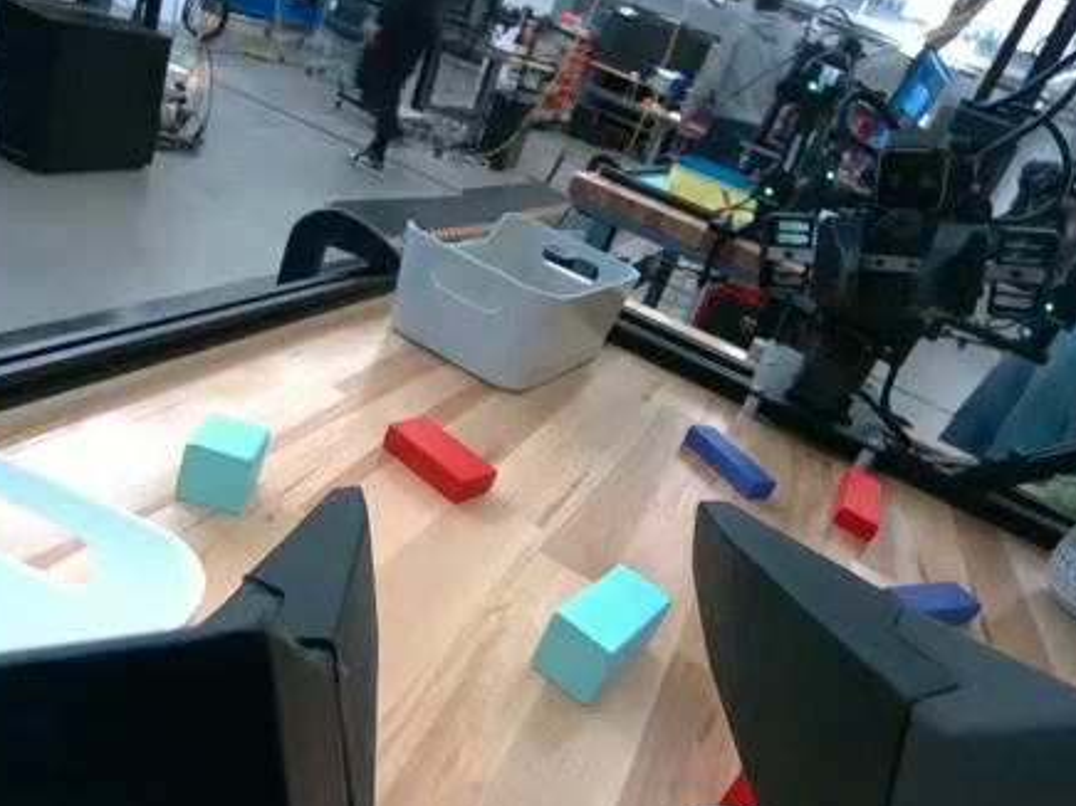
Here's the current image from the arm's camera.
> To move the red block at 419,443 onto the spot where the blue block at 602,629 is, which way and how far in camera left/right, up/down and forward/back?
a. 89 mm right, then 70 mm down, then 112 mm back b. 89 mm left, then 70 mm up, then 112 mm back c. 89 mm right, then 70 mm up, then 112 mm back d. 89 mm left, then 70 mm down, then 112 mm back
a
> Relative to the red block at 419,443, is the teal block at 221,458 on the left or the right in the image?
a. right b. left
b
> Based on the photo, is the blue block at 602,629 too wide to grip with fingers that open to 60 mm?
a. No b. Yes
a
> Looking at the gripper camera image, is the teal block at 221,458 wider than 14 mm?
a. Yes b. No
a
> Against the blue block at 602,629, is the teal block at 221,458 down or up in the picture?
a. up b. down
a
